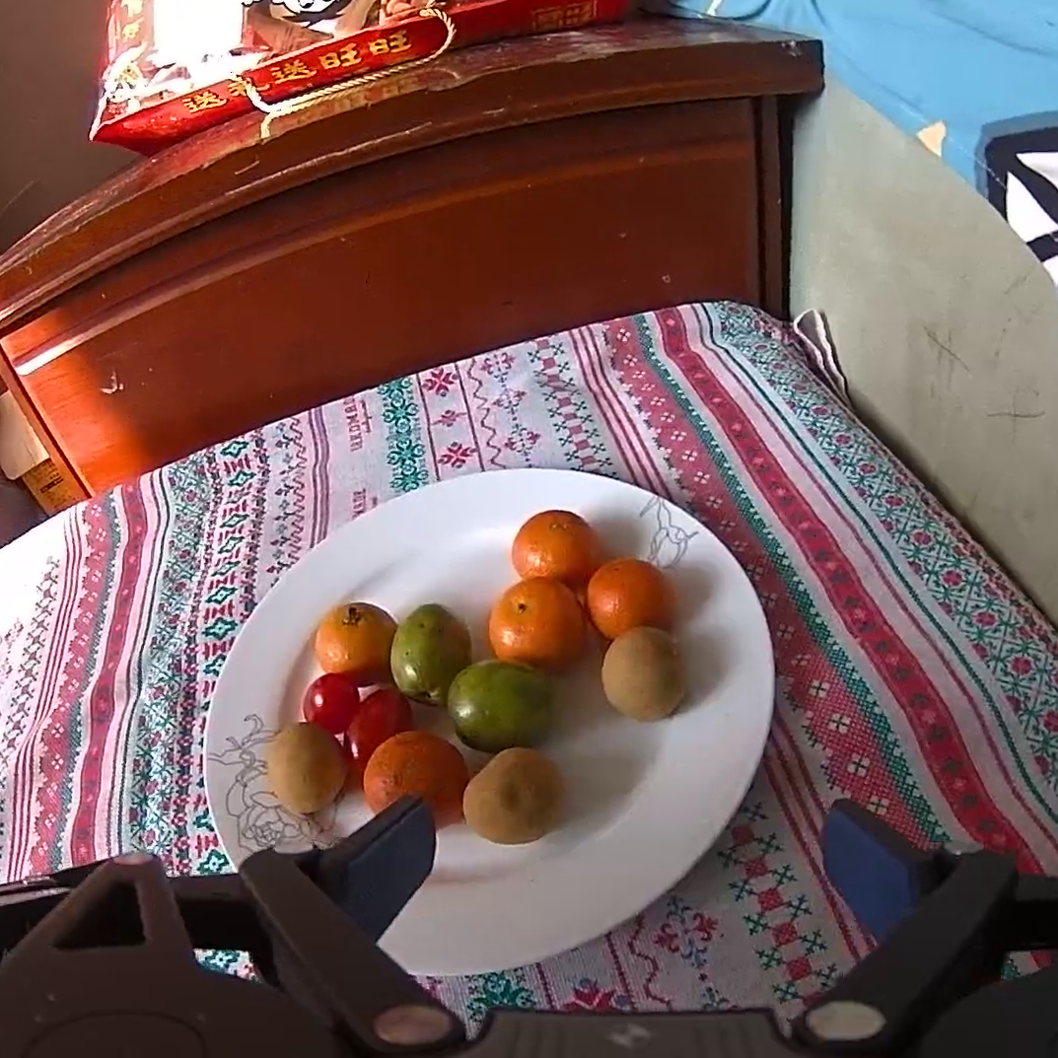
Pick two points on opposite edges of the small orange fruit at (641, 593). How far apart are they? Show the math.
Actual span: about 2.8 cm
Edge pixels: (587, 605), (671, 588)
Apparent span = sqrt((671 - 587)^2 + (605 - 588)^2) = 86 px
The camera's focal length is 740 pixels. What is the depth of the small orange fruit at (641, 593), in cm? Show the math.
Depth = focal length * actual span / apparent span = 740 * 2.8 / 86 = 24.1 cm
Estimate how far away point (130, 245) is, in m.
0.249
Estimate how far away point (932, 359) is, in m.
0.267
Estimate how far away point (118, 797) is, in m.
0.233
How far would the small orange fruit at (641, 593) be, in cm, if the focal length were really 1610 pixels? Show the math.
Depth = focal length * actual span / apparent span = 1610 * 2.8 / 86 = 52.4 cm
